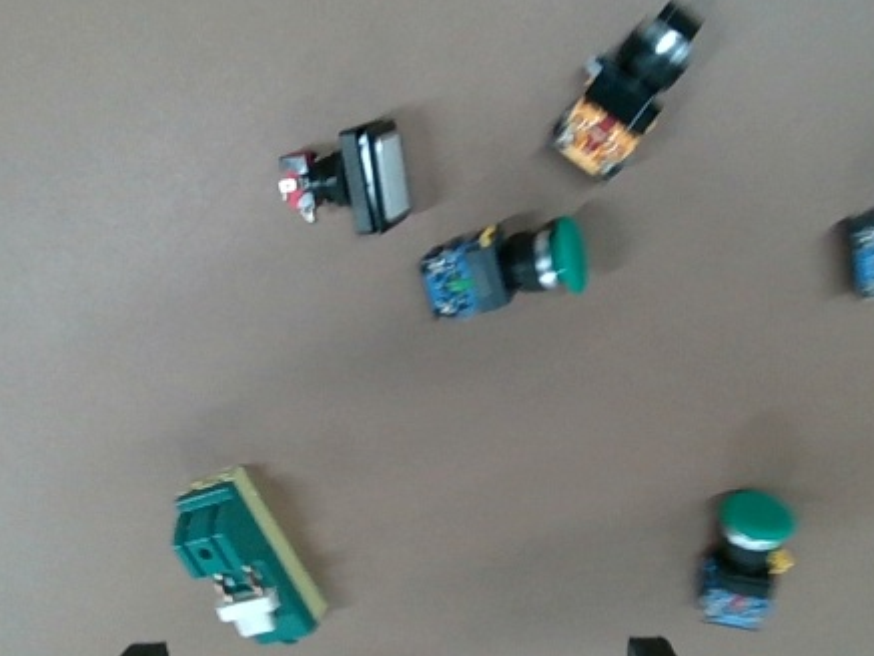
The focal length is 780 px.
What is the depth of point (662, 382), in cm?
41.3
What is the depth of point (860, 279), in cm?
34.9
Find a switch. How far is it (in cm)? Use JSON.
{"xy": [249, 556], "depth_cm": 47.6}
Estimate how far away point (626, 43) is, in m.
0.33
